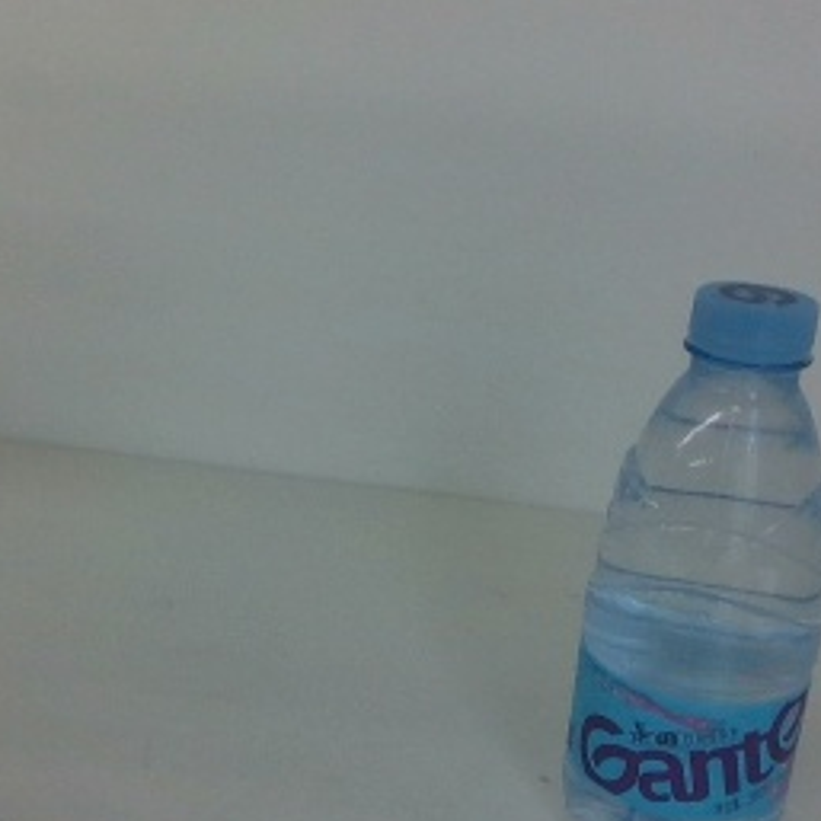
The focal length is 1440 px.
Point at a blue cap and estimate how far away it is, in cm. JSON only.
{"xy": [752, 317], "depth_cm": 35.0}
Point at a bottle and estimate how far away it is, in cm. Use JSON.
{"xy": [710, 570], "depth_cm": 37.4}
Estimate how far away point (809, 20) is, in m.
0.558
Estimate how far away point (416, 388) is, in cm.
65.2
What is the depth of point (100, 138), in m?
0.631
